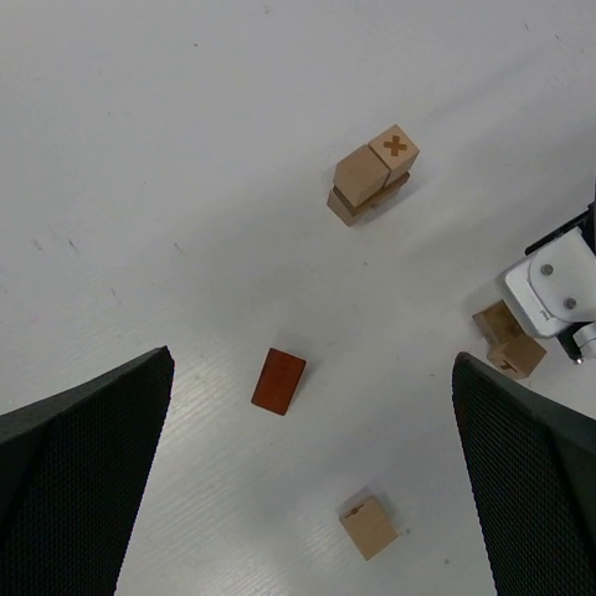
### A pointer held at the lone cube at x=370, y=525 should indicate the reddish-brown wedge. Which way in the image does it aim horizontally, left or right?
Left

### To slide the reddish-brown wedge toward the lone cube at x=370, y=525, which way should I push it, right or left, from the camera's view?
Right

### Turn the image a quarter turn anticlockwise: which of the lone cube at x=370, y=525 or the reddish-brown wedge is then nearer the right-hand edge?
The lone cube

